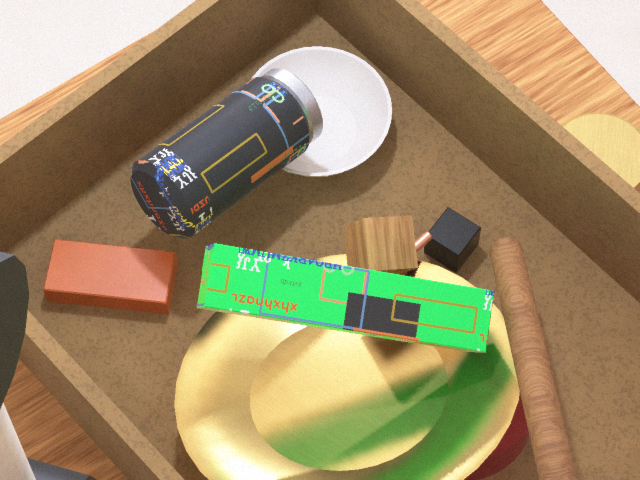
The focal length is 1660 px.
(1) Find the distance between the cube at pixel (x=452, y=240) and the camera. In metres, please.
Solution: 1.30
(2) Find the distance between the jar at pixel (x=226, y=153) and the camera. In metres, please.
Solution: 1.24
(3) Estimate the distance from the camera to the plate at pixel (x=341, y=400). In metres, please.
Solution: 1.20
